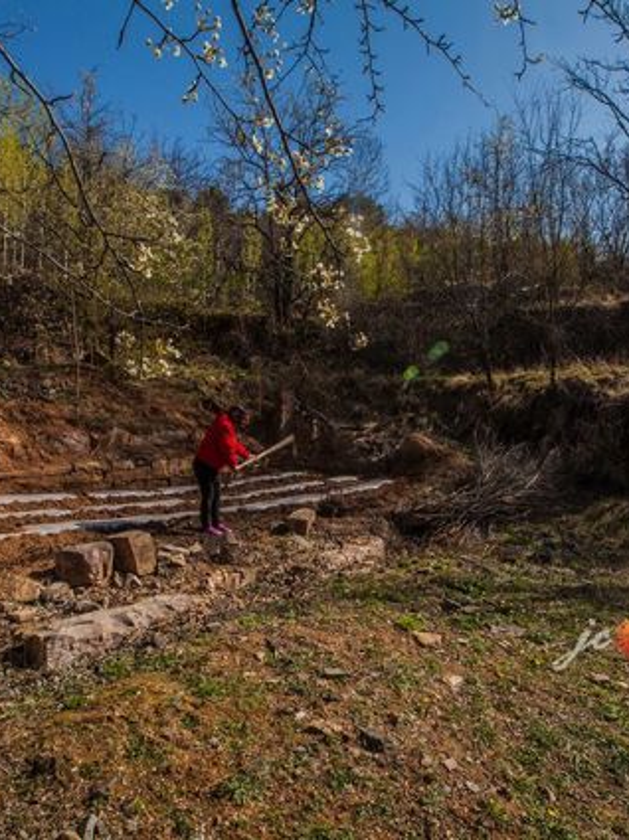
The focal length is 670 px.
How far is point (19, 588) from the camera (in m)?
5.352
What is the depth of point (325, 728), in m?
3.493
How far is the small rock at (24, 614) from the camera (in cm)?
488.1
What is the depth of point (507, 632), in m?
5.492
